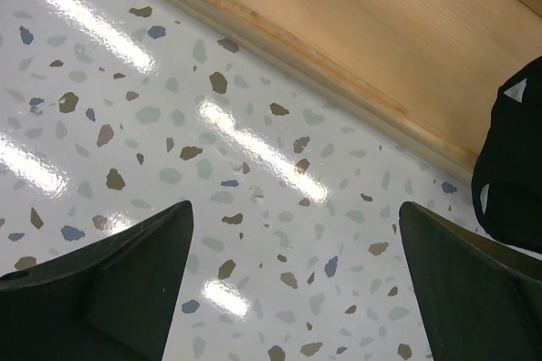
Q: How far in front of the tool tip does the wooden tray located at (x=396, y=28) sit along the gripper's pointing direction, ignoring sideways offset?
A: 27.0 cm
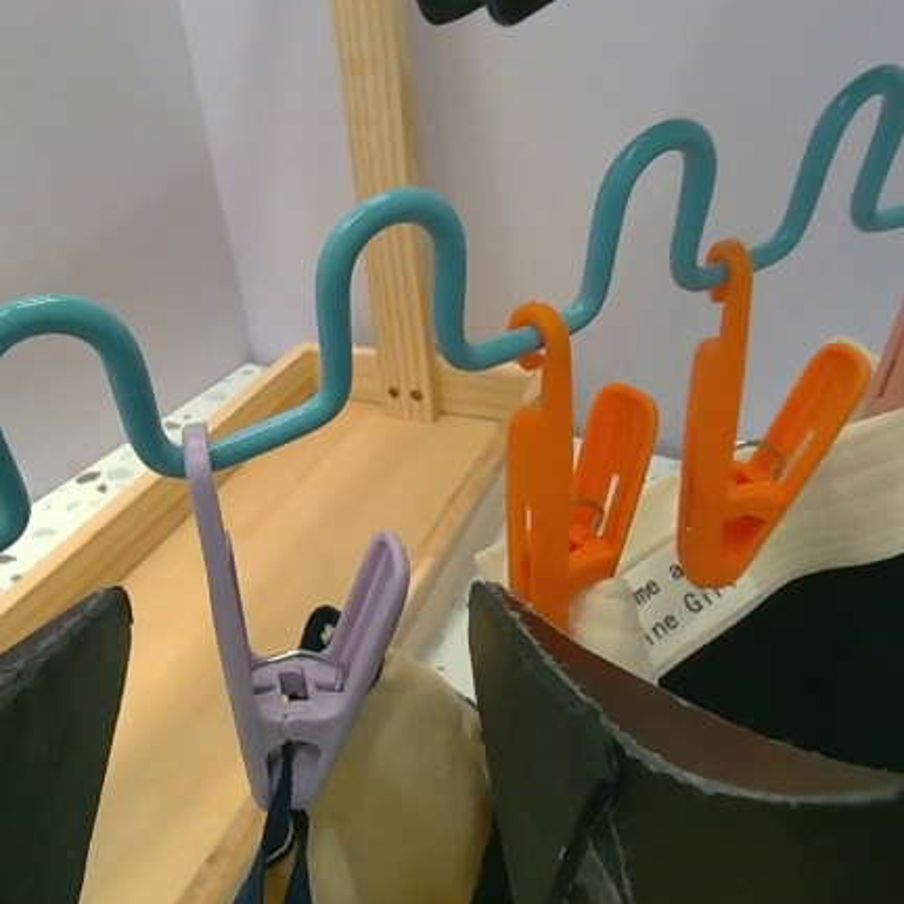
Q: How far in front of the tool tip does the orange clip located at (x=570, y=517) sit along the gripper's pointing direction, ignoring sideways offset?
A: 1.0 cm
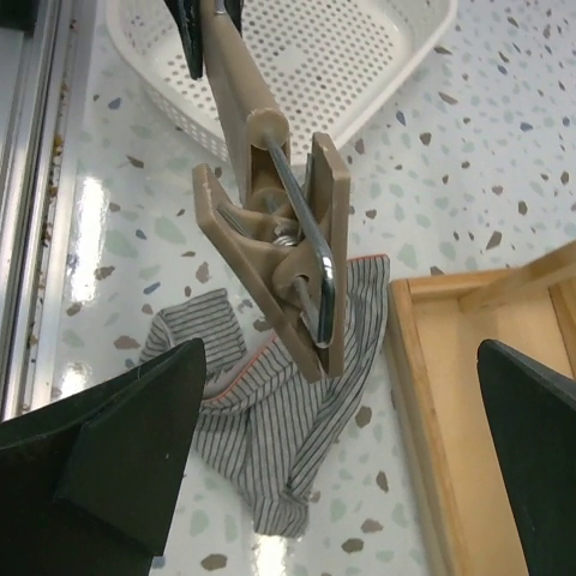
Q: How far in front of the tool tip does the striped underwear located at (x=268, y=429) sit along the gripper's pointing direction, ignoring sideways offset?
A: 8.3 cm
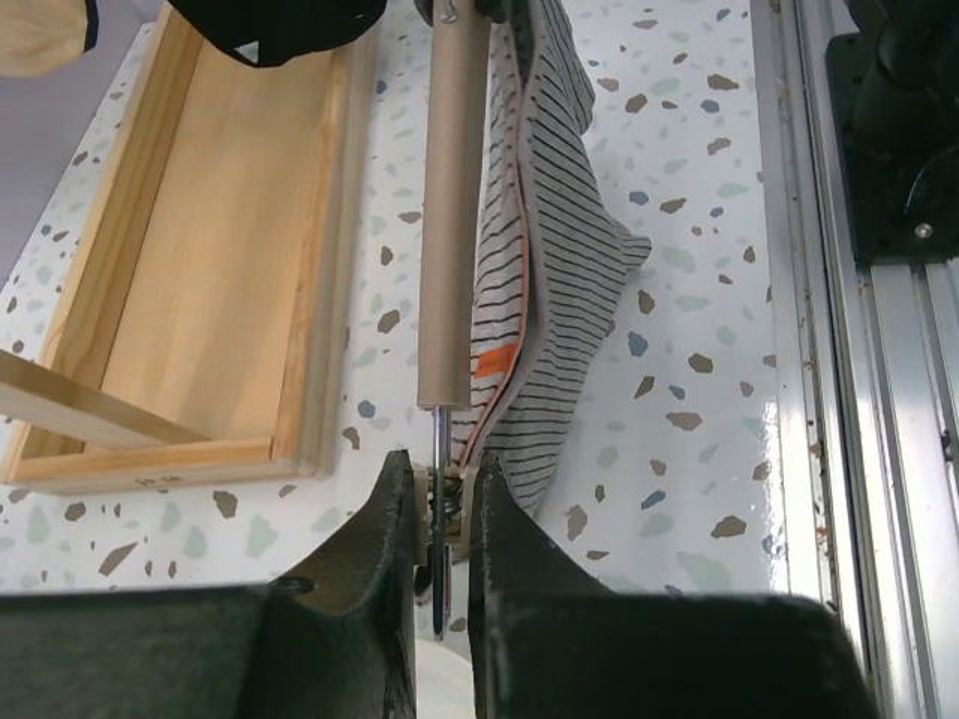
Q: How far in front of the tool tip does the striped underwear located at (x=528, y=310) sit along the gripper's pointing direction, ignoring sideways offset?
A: 4.7 cm
